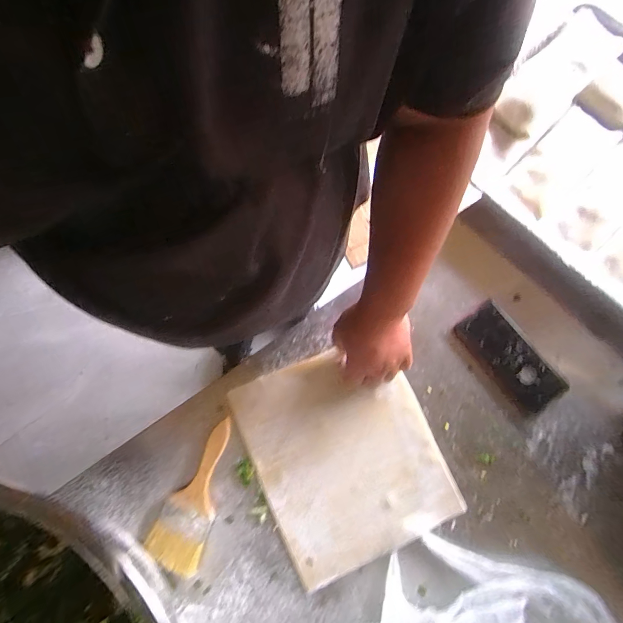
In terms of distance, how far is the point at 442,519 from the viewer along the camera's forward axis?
0.48 meters

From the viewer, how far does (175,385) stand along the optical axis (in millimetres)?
1287

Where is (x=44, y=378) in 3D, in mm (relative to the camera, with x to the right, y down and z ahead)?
(-971, 245, 1308)

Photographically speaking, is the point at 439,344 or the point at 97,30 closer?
the point at 97,30

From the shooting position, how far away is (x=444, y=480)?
0.49 meters

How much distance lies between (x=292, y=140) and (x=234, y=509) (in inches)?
18.31

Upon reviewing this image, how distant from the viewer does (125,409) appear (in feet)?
4.24

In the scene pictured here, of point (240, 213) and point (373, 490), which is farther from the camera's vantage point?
point (373, 490)

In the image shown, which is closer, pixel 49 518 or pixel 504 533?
pixel 49 518

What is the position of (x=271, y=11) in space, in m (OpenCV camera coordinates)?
(-0.017, -0.128, 0.153)

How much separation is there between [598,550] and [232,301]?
557 millimetres

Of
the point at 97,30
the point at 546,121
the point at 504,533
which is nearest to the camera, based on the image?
the point at 97,30

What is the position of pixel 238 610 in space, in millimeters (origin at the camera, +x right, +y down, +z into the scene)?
(-95, 388, 468)

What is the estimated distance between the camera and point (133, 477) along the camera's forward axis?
1.661ft

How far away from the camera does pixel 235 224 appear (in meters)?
0.27

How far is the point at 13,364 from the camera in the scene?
130.6 cm

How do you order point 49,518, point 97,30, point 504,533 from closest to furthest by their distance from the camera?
point 97,30 → point 49,518 → point 504,533

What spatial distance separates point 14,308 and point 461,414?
158.7 centimetres

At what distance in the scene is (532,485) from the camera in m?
0.49

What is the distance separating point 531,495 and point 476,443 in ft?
0.32

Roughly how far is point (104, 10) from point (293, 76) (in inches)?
5.14

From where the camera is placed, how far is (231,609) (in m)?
0.47

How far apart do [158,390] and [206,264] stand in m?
1.16
